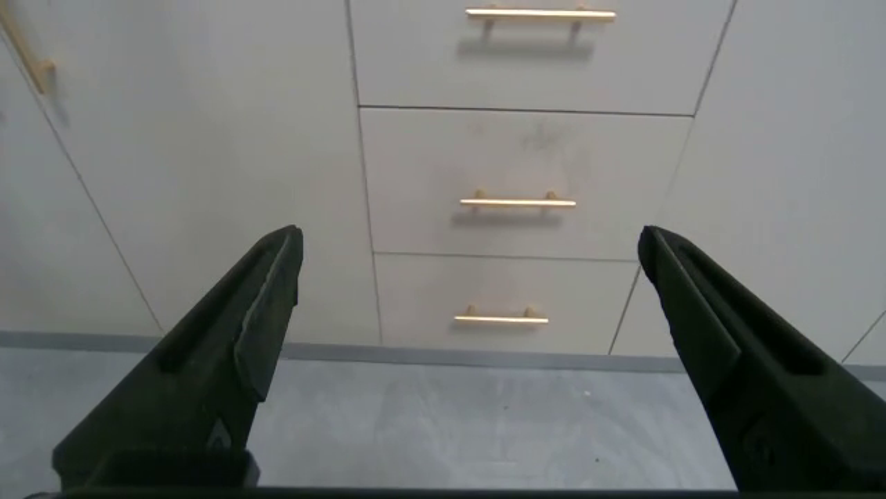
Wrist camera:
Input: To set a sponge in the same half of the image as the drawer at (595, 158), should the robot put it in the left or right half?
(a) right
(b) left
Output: a
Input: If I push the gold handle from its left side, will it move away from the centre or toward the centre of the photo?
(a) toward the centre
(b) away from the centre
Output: a
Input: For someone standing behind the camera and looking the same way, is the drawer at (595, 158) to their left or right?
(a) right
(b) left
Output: a
